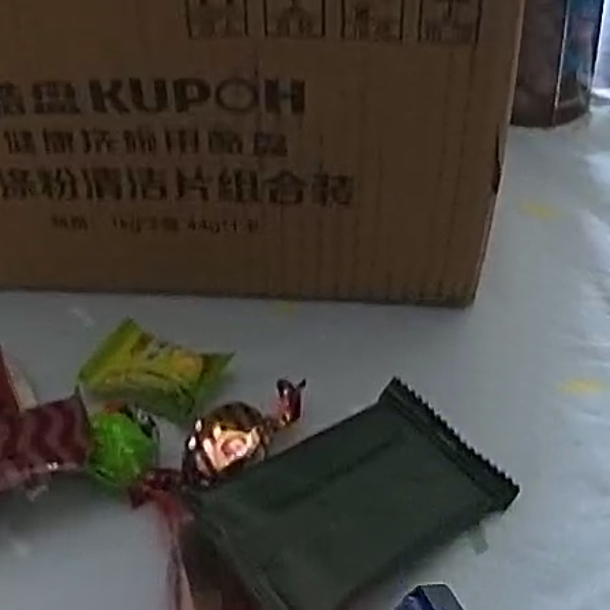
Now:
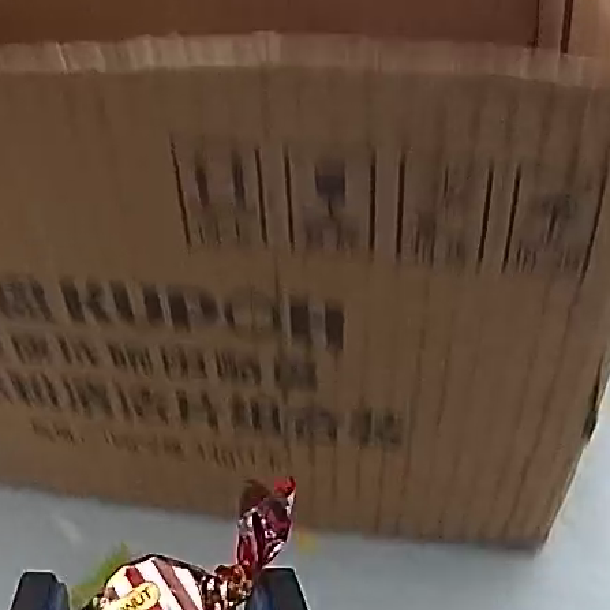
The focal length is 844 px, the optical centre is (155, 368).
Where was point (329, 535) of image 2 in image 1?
[299, 302]
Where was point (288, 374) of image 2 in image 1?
[264, 144]
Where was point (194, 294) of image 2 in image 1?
[193, 81]
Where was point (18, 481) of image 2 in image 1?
[34, 282]
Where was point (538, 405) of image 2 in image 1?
[454, 158]
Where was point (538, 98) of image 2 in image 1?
out of view
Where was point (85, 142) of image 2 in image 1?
out of view
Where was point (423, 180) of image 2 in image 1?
out of view
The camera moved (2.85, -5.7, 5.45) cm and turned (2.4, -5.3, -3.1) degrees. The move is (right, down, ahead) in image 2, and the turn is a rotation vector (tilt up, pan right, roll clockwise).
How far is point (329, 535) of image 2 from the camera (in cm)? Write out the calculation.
Same point in image 1: (299, 302)
Lens distortion: small
Without the rotation = (299, 302) rotated by (-2.4, 5.3, 3.1) degrees = (383, 347)
Disparity in y = 347 - 535 = -188 px
Pixels from centre = 347 - 368 = -21 px
Depth = (focal length * move down - pixels from centre * move ahead) / disparity = (844 * (-5.7) - (-21) * 5.45) / (-188) = (-4810.8 - (-114.45)) / (-188) = -4696.35 / (-188) = 25.0 cm
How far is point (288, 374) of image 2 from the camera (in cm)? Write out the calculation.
Same point in image 1: (264, 144)
Lens distortion: too large to triangulate
Depth by eye: about 19.3 cm
